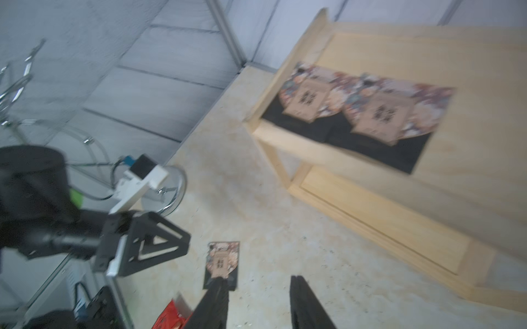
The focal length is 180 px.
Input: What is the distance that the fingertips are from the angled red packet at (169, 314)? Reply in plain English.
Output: The gap between the jaw tips and the angled red packet at (169, 314) is about 404 mm.
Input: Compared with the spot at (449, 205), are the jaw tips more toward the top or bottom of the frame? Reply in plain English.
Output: The jaw tips are nearer the bottom of the frame than the spot at (449, 205).
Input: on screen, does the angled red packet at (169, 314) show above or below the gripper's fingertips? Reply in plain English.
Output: In the picture, the angled red packet at (169, 314) is below the gripper's fingertips.
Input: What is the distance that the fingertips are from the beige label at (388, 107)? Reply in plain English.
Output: The gap between the jaw tips and the beige label at (388, 107) is about 179 mm.
